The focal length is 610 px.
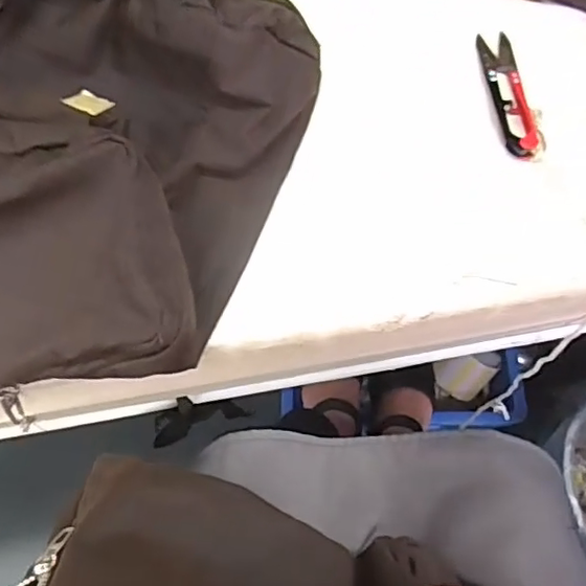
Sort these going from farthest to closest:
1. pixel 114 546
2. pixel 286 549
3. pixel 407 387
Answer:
pixel 407 387
pixel 286 549
pixel 114 546

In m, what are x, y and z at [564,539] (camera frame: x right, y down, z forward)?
(0.181, 0.164, 0.410)

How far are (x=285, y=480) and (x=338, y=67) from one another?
0.276 meters

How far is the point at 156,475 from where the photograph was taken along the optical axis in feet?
1.085

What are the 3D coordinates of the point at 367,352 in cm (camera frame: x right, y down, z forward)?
(4.2, 3.3, 34.4)

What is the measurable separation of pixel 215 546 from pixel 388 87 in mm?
293

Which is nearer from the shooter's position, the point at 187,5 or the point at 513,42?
the point at 187,5

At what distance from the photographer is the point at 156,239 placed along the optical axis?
0.271m

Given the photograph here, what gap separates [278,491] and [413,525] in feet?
0.378

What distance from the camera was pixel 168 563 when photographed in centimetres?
29.6

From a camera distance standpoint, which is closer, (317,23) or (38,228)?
(38,228)

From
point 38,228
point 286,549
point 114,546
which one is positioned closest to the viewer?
point 38,228

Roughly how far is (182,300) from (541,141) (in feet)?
0.743

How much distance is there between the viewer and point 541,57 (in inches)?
15.43

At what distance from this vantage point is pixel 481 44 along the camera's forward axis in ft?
1.309

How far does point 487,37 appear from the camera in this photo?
403 mm

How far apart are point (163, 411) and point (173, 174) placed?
163 mm

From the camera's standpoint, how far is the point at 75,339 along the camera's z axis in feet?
0.861

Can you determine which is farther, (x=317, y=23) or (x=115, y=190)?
(x=317, y=23)

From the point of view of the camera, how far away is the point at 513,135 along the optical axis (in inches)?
13.92

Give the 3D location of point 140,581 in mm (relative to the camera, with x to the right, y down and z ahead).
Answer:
(-71, 134, 286)

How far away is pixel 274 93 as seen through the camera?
34.0 cm

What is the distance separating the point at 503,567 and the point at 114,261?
1.008 feet
